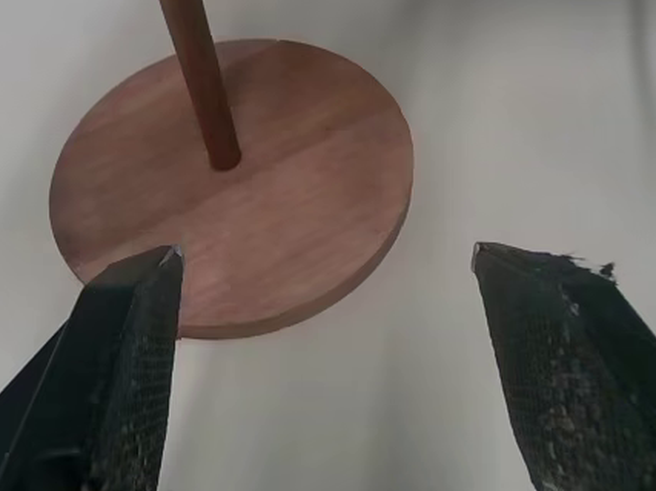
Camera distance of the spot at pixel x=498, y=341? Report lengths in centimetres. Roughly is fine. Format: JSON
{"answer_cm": 10}
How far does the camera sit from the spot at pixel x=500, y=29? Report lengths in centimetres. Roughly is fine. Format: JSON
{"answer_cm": 28}
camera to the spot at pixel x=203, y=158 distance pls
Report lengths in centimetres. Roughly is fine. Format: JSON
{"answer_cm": 23}
